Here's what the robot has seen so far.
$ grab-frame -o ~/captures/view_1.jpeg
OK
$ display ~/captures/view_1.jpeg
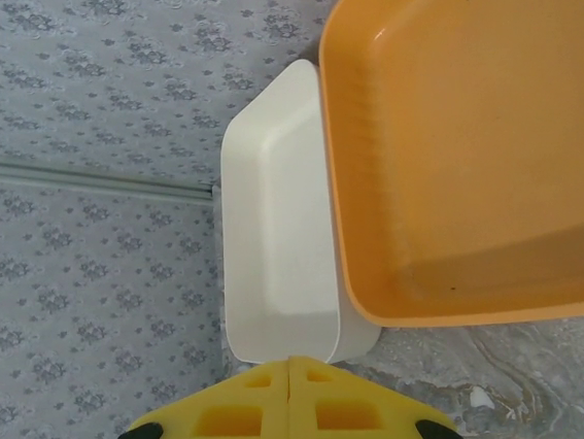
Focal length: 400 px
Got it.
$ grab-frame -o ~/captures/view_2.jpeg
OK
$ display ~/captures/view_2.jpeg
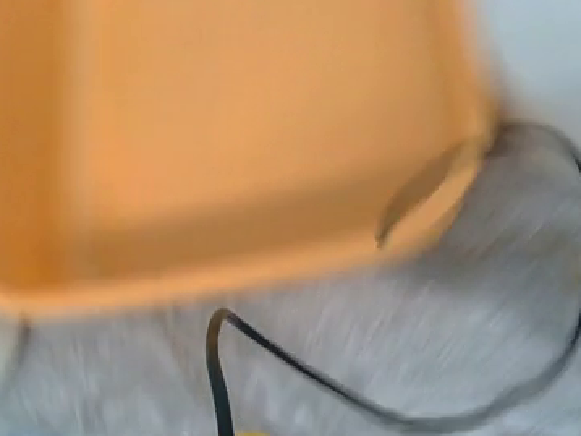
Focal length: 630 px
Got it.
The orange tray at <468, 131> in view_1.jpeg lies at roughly 37.5 centimetres from the camera.
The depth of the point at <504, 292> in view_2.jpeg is 27.5 centimetres.
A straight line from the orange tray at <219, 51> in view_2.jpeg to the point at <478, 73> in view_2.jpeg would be 17.4 centimetres long.
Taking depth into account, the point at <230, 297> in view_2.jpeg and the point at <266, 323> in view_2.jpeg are 2.4 centimetres apart.
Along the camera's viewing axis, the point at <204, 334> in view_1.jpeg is 83.2 centimetres out.
